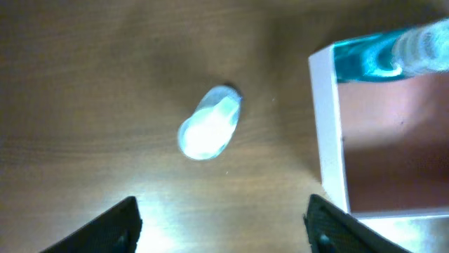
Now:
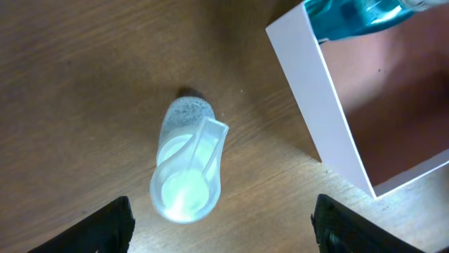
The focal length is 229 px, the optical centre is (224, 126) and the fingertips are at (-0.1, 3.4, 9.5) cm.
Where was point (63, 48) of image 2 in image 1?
[156, 28]
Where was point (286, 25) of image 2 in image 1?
[319, 60]
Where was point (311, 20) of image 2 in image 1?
[335, 61]
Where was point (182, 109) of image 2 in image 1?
[219, 93]
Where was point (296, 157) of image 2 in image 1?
[300, 171]
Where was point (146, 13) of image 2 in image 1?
[221, 20]
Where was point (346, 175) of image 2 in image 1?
[336, 202]
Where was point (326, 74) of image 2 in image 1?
[334, 110]
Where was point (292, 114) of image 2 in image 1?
[310, 133]
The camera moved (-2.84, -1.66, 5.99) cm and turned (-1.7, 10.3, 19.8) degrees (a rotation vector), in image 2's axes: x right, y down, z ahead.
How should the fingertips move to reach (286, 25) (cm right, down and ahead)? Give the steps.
Match in image 1: (319, 60)
Lens distortion: small
With the camera's turn undone = (319, 60) rotated by (1.7, -10.3, -19.8) degrees = (248, 35)
Shift in x = 248 − 286 = -38 px
Pixels from centre = 248 − 224 = 24 px
Depth = (focal length × move right − pixels from centre × move ahead) / shift = (229 × (-2.84) − 24 × 5.99) / (-38) = (-650.36 − 143.76) / (-38) = -794.12 / (-38) = 20.9 cm
Right of the camera = (x − centre x) × depth / focal length = (286 − 224) × 20.9 / 229 = 5.7 cm
Down from the camera = (y − centre y) × depth / focal length = (25 − 126) × 20.9 / 229 = -9.2 cm
Offset = (right, down, depth) − fingertips = (5.7, -9.2, 20.9) − (-0.1, 3.4, 9.5) = (5.8, -12.6, 11.4) cm
Between the fingers? no
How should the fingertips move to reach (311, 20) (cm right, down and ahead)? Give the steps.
Match in image 1: (335, 61)
Lens distortion: small
With the camera's turn undone = (335, 61) rotated by (1.7, -10.3, -19.8) degrees = (262, 32)
Shift in x = 262 − 311 = -49 px
Pixels from centre = 262 − 224 = 38 px
Depth = (focal length × move right − pixels from centre × move ahead) / shift = (229 × (-2.84) − 38 × 5.99) / (-49) = (-650.36 − 227.62) / (-49) = -877.98 / (-49) = 17.9 cm
Right of the camera = (x − centre x) × depth / focal length = (311 − 224) × 17.9 / 229 = 6.8 cm
Down from the camera = (y − centre y) × depth / focal length = (20 − 126) × 17.9 / 229 = -8.3 cm
Offset = (right, down, depth) − fingertips = (6.8, -8.3, 17.9) − (-0.1, 3.4, 9.5) = (6.9, -11.7, 8.4) cm
Between the fingers? no
